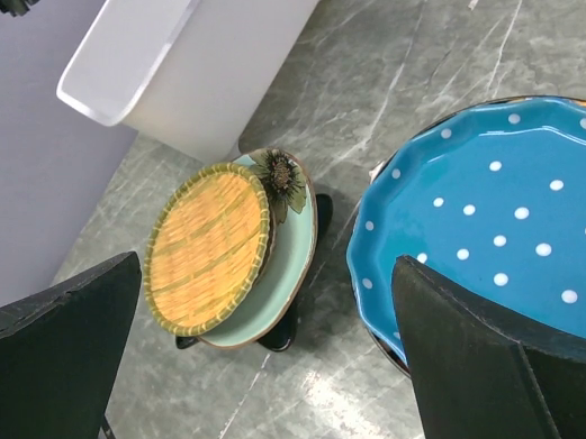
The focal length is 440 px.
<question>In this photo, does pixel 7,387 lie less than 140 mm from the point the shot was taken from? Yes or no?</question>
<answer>Yes</answer>
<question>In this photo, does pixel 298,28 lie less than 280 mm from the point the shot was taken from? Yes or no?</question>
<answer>No</answer>
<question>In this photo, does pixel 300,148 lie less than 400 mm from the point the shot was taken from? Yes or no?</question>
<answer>No</answer>
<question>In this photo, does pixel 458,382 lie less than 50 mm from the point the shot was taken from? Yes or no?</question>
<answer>No</answer>
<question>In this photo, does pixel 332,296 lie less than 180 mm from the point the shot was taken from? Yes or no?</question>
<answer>No</answer>
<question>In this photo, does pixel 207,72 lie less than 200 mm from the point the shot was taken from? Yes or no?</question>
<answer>No</answer>
